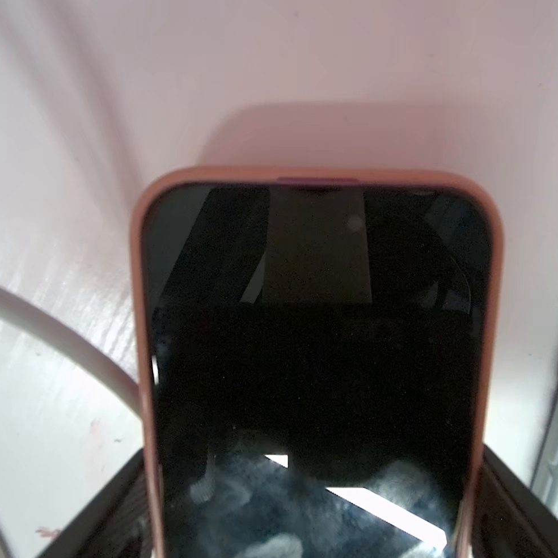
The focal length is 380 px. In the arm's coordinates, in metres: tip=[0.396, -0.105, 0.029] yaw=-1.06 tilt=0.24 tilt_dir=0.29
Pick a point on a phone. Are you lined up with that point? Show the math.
Phone: pixel (317, 285)
Spot straight below the gripper: (312, 461)
Gap right in the image ~ 0.000 m
Gap up in the image ~ 0.046 m
Image right, in the arm's axes = (cos(yaw), sin(yaw)) = (cos(-1.06), sin(-1.06)) = (0.489, -0.872)
Image up, in the arm's axes = (-sin(yaw), cos(yaw)) = (0.872, 0.489)
Move = gap right * image right + gap up * image up = 0.000 * (0.489, -0.872) + 0.046 * (0.872, 0.489) = (0.040, 0.022) m
Goal = tip + move = (0.396, -0.105) + (0.040, 0.022) = (0.436, -0.083) m
Length of the move = sqrt(0.040**2 + 0.022**2) = 0.046 m
Lined up (within 0.02 m)? 0.046 >= 0.02, so no
